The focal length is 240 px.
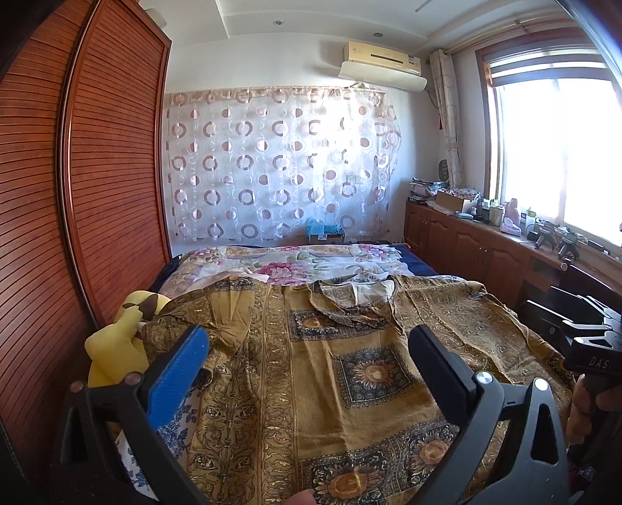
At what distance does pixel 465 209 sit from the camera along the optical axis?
154.5 centimetres

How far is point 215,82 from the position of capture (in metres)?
1.586

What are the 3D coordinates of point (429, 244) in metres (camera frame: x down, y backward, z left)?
(-0.116, -1.940, -1.069)

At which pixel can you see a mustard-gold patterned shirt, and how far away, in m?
[311, 369], 0.298 m

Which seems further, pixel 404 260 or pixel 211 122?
pixel 211 122

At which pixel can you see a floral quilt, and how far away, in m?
(296, 260), 1.355 m

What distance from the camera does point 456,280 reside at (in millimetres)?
510

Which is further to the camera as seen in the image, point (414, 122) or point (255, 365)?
point (414, 122)

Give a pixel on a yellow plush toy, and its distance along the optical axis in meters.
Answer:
[117,346], 0.341 meters

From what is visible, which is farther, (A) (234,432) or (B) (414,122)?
(B) (414,122)

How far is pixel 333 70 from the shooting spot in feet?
5.531

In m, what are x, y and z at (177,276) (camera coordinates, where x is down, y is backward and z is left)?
(0.093, -1.043, 0.649)

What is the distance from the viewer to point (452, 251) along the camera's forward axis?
5.314 feet

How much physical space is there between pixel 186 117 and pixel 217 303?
6.789 feet

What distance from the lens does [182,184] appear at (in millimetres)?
1866

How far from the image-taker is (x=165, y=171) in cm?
179.0

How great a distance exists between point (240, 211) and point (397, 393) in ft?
6.642

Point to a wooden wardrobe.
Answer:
[78, 214]

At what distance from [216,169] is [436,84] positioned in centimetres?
224.1

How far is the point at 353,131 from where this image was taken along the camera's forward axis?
1.916 meters

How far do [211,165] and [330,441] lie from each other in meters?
2.129
